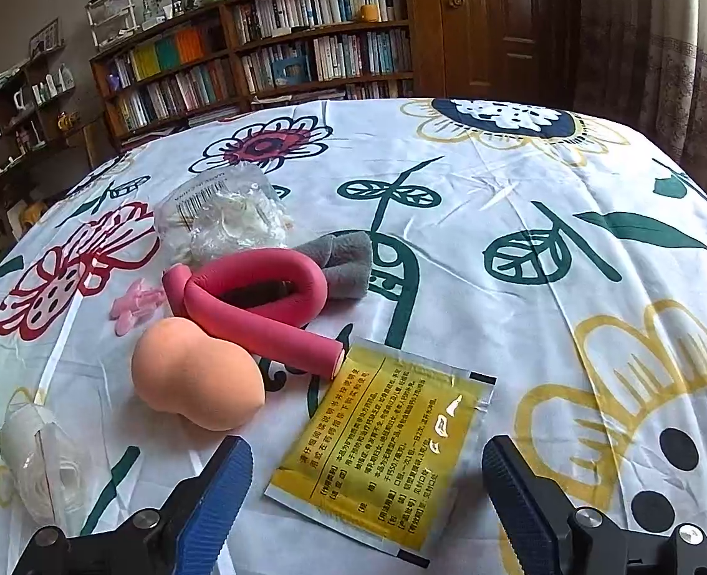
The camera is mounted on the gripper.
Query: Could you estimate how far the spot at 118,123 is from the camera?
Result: 67.0 inches.
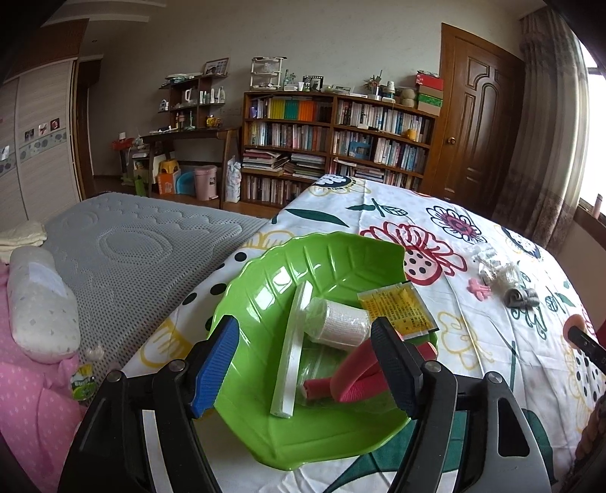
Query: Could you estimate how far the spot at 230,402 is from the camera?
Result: 4.7 inches.
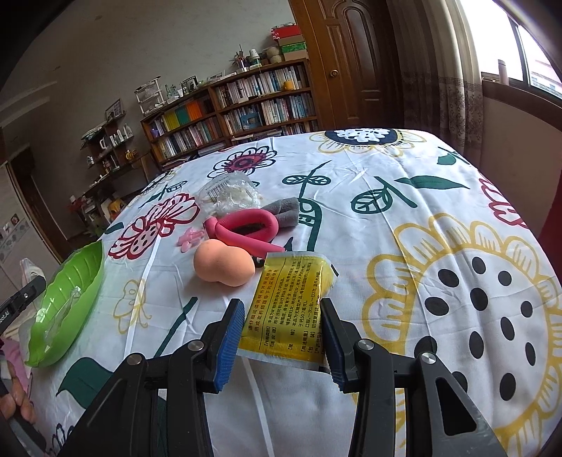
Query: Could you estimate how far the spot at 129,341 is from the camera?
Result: 6.4 inches.
